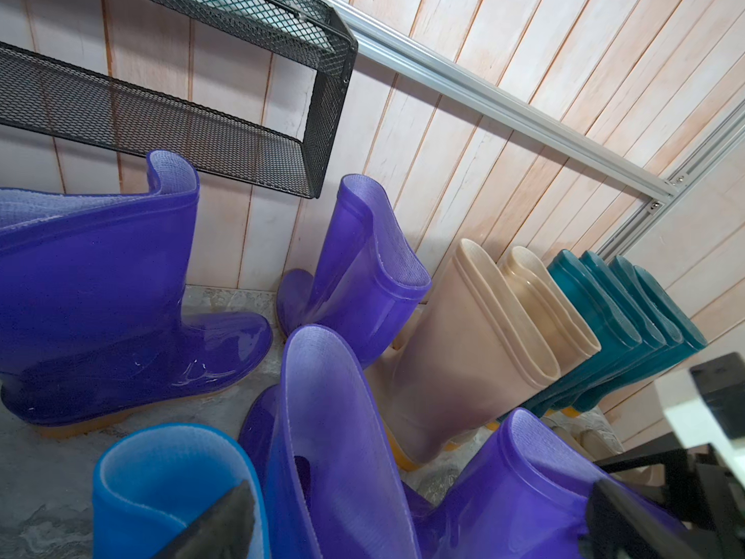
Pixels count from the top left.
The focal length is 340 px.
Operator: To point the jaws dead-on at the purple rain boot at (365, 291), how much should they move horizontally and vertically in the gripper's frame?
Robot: left by 4.9 centimetres; down by 4.3 centimetres
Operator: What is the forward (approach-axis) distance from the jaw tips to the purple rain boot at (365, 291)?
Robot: 21.5 centimetres
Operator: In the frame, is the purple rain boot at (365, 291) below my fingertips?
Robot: no
